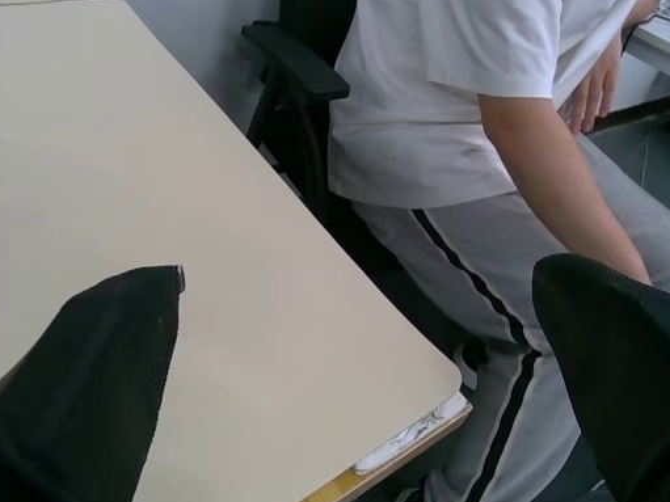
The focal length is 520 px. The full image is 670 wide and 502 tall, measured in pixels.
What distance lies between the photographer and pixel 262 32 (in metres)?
0.805

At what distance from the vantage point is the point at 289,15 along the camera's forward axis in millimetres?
865

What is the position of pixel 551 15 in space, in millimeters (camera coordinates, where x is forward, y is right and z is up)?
(535, 227, 248)

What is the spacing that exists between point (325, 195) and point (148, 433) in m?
0.722

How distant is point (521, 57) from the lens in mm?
537

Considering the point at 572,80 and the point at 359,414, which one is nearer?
the point at 359,414

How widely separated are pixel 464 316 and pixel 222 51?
2.133 feet

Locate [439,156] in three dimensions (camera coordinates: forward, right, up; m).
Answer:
(0.648, 0.132, 0.119)

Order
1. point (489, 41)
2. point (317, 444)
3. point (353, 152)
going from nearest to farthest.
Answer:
point (317, 444) → point (489, 41) → point (353, 152)

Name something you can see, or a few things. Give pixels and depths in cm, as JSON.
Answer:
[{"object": "seated person", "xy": [502, 131], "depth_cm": 57.0}]

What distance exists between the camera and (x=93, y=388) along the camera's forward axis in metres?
0.065

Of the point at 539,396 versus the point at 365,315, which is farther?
the point at 539,396

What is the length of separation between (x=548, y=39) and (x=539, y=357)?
0.366 meters

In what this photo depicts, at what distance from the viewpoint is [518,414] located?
0.675 meters

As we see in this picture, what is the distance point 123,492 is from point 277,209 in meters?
0.259

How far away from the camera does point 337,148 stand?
2.510ft

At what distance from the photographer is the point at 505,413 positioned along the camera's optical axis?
685mm

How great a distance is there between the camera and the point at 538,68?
542 mm
